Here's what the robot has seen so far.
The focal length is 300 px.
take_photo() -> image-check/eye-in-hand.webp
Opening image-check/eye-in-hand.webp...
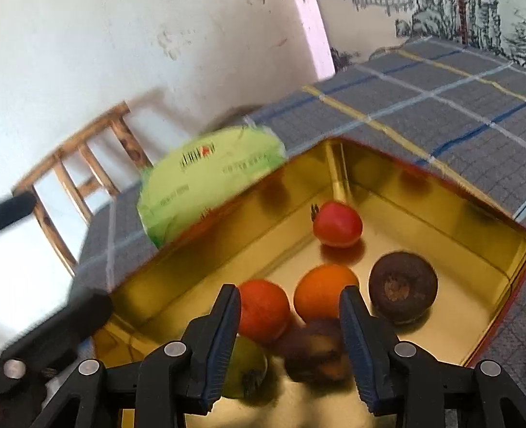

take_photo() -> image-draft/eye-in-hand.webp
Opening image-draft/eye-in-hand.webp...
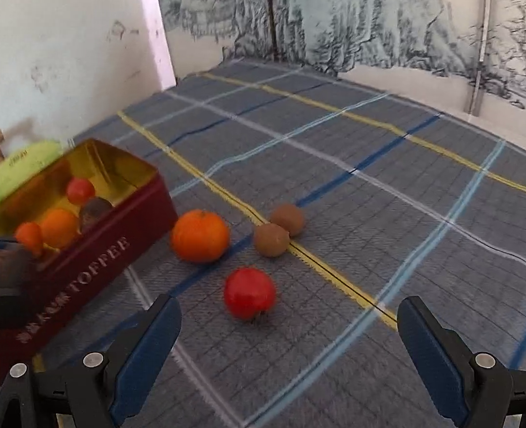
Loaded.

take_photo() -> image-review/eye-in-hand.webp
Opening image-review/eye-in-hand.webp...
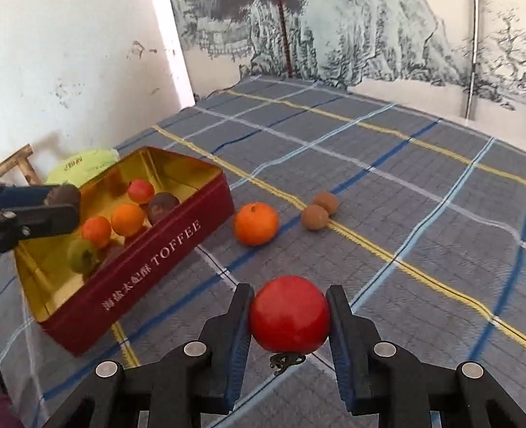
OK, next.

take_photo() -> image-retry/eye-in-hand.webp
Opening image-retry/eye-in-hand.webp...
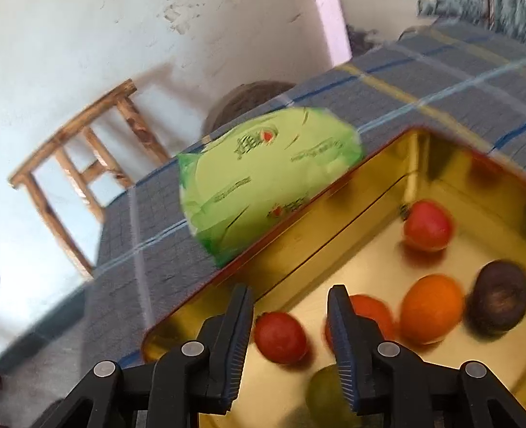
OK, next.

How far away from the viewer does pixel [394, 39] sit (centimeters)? 67.9 cm
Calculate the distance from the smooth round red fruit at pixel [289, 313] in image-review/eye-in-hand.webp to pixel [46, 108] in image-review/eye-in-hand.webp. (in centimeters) 111.3 cm
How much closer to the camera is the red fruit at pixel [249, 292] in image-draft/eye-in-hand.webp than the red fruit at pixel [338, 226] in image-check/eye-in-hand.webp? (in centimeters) 2.8 cm
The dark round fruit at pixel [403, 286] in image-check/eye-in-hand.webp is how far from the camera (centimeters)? 14.7 cm
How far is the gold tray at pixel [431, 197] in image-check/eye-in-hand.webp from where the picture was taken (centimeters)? 17.4 cm
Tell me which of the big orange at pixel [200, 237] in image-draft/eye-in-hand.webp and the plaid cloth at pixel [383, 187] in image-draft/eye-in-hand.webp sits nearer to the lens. the big orange
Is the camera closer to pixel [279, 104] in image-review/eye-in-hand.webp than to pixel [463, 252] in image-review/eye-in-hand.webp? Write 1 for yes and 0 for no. 0
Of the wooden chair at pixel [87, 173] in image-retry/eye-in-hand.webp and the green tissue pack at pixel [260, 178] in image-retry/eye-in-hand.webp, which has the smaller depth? the green tissue pack
